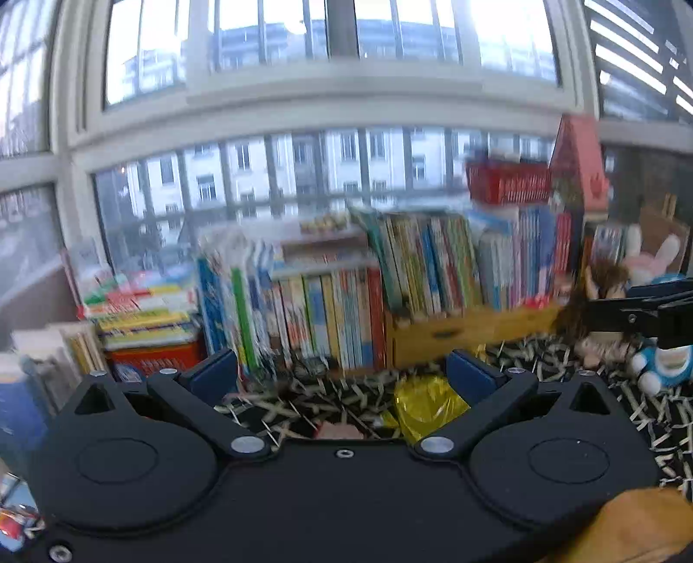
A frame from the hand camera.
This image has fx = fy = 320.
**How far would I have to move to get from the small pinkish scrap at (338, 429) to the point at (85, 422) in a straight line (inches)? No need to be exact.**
19 in

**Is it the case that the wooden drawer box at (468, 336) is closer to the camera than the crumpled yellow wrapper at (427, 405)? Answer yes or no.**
no

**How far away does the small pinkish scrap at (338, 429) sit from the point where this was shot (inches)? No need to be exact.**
19 in

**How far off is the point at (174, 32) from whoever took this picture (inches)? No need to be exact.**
23 in

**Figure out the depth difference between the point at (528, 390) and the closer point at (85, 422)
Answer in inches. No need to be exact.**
1 in

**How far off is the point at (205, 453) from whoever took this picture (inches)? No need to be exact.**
2 in

